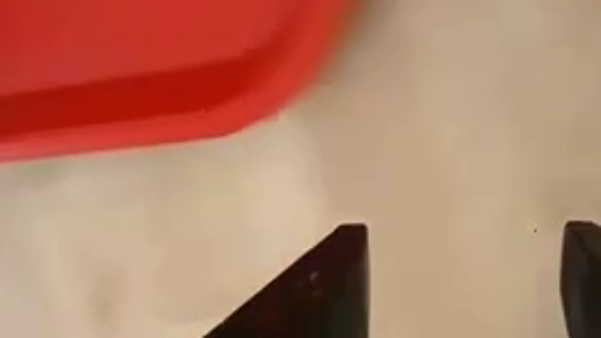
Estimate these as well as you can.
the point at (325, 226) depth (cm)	26.0
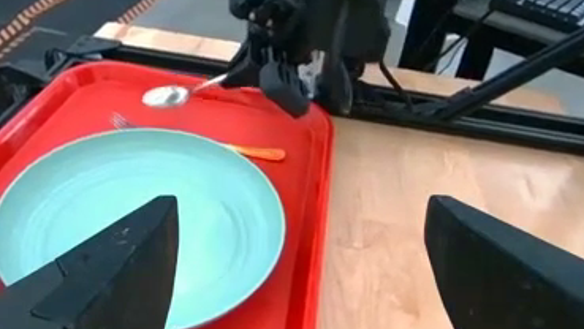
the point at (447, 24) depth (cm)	95.1
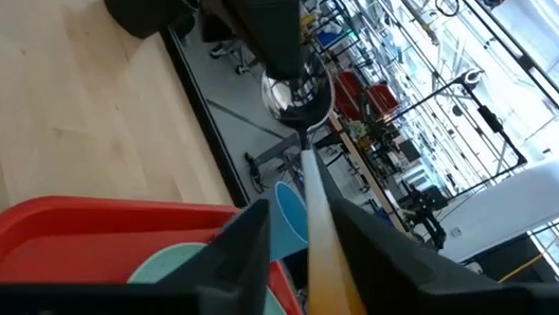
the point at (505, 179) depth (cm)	358.3
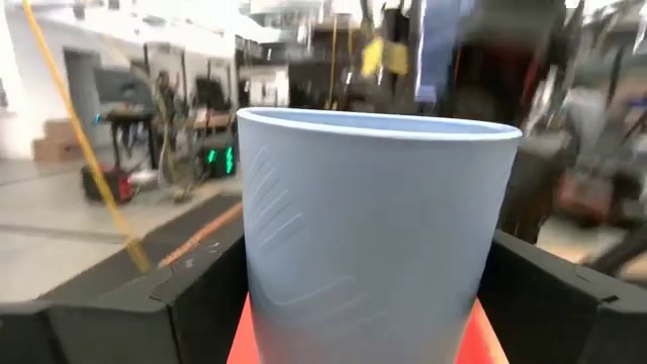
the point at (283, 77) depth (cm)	526.5
